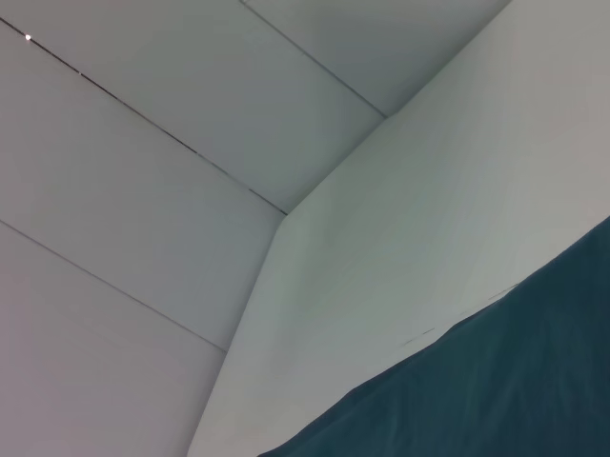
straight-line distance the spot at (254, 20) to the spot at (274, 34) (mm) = 40
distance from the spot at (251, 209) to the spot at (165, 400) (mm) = 466
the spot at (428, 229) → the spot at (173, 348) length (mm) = 571
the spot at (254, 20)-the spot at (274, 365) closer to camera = spot at (274, 365)
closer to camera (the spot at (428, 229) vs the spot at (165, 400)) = spot at (428, 229)
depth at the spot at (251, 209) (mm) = 1289
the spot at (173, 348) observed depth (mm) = 1036
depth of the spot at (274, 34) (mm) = 1013
